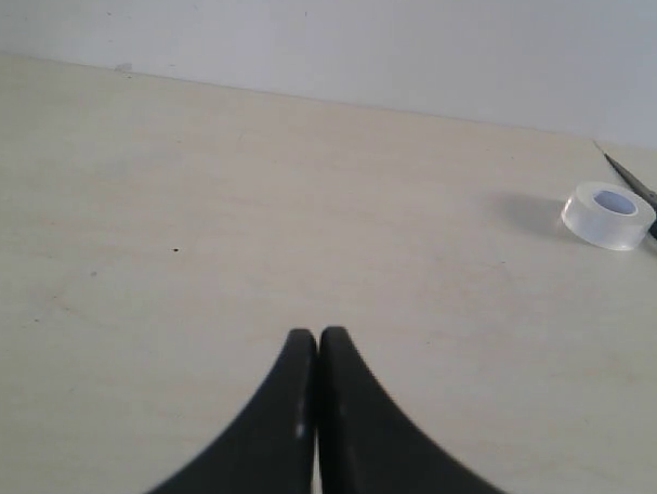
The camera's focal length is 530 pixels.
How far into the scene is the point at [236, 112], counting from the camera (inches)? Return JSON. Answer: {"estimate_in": 23.6}
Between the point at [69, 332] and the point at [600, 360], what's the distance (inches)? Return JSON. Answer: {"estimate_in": 13.5}
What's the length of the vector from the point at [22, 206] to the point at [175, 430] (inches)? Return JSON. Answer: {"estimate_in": 9.4}
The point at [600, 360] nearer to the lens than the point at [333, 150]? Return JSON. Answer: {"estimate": true}
